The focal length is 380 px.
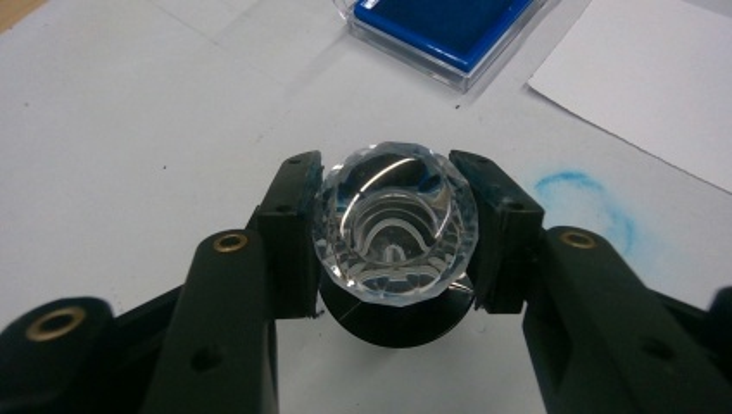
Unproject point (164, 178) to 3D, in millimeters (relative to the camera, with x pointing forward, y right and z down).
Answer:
(205, -110, -15)

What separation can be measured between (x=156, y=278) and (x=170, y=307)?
0.126 meters

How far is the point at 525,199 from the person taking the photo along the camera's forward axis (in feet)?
0.282

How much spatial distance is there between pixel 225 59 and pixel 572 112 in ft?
0.679

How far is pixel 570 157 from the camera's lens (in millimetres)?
182

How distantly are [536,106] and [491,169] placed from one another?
0.386 ft

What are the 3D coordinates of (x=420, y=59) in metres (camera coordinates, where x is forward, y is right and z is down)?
(0.210, 0.031, -0.083)

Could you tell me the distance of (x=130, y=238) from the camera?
0.191 m

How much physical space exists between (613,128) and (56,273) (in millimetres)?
290

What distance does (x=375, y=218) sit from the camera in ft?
0.303

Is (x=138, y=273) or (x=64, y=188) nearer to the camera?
(x=138, y=273)

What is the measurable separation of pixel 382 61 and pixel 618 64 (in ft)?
0.424

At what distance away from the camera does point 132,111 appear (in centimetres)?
22.8

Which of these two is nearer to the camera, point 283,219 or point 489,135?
point 283,219

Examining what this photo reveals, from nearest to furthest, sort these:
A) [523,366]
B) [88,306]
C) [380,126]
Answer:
[88,306] < [523,366] < [380,126]

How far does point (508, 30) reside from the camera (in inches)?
7.98

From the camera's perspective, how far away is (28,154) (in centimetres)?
22.3

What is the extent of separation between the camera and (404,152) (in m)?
0.095

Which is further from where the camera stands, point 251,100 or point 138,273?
point 251,100

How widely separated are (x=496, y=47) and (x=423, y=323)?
0.162 meters

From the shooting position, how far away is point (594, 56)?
205 mm

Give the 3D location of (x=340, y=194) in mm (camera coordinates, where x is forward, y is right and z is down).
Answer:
(94, -6, -3)

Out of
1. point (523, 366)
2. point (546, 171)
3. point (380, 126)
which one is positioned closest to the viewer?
point (523, 366)
